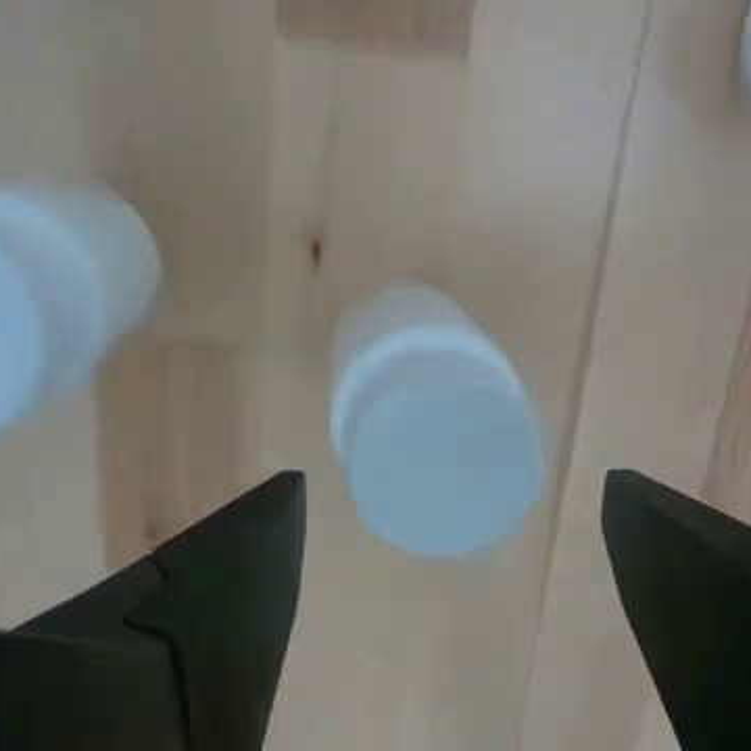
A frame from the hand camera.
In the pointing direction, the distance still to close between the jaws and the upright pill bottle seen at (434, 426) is 1.0 cm.
